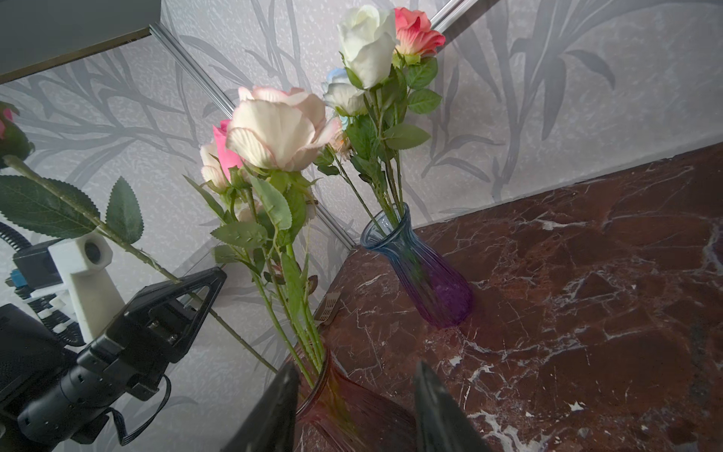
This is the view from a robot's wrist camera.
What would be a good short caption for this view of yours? Robot arm holding a stem beside vases of flowers
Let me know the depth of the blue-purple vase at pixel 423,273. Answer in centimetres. That's 43.8 centimetres.
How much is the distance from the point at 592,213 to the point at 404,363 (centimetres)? Close to 41.3 centimetres.
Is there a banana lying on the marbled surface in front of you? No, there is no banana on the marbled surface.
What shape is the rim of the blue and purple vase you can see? Round and flared
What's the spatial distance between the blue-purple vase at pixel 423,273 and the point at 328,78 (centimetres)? Around 31.7 centimetres.
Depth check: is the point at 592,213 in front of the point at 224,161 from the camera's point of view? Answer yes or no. No
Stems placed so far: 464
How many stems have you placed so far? I have placed 464 stems so far.
